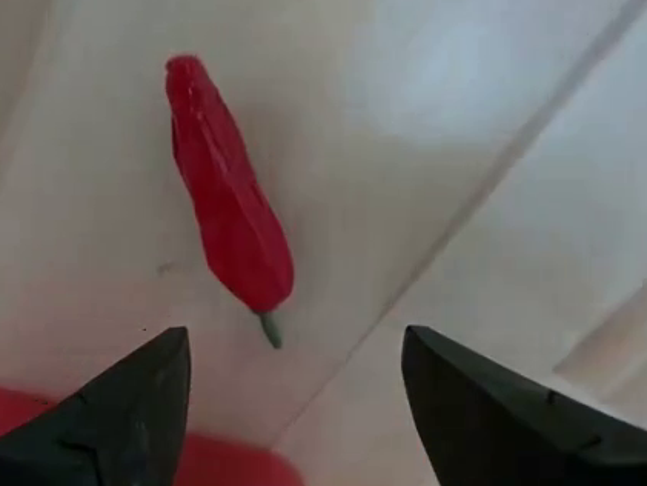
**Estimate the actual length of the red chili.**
7.2 centimetres

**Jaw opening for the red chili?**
1.6 centimetres

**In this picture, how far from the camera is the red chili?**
10.2 centimetres

